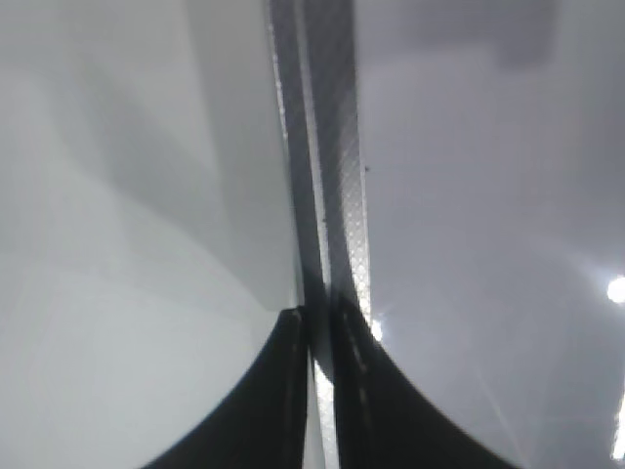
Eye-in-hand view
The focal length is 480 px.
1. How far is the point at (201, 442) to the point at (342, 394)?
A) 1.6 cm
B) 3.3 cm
B
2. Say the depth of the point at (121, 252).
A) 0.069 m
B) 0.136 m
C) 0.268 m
B
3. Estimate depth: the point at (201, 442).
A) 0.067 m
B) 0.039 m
A
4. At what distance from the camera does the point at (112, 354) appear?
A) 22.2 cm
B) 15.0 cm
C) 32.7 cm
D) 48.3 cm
B
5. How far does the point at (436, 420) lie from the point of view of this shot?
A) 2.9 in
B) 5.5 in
A
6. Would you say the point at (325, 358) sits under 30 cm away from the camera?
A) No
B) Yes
B
